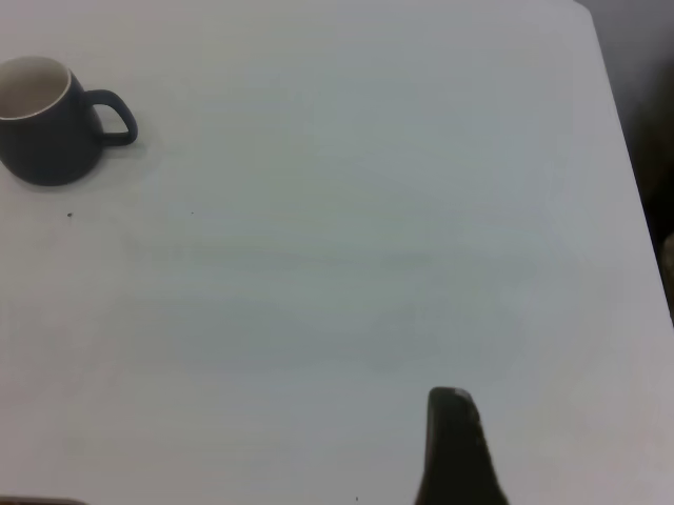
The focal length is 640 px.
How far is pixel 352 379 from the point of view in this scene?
494 millimetres

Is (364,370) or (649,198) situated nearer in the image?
(364,370)

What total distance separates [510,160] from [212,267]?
29.6 centimetres

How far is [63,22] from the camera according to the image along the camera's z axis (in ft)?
2.351

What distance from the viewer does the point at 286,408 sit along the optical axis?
0.482m

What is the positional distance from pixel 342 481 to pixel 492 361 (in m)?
0.148

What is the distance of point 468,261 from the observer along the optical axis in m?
0.551

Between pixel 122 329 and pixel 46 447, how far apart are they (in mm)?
101

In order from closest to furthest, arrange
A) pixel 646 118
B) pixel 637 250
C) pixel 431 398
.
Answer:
1. pixel 431 398
2. pixel 637 250
3. pixel 646 118

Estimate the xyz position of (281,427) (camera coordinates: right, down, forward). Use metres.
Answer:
(-0.037, 0.126, 0.474)

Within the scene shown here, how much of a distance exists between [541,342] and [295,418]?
0.203 m

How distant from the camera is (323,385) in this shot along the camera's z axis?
49.1 cm

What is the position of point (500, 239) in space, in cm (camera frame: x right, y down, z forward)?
(14.8, -1.6, 56.2)

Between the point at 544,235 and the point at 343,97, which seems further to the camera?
the point at 343,97

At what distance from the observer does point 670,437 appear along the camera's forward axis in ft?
1.542

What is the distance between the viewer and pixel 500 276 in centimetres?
54.2

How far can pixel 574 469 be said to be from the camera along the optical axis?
45.8 cm

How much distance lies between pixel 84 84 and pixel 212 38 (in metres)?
0.143

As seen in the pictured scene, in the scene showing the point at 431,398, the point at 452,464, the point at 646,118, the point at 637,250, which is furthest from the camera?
the point at 646,118

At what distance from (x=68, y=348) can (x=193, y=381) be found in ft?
0.341

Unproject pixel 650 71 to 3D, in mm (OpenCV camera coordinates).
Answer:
(474, -279, 961)

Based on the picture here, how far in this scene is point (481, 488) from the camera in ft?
0.298
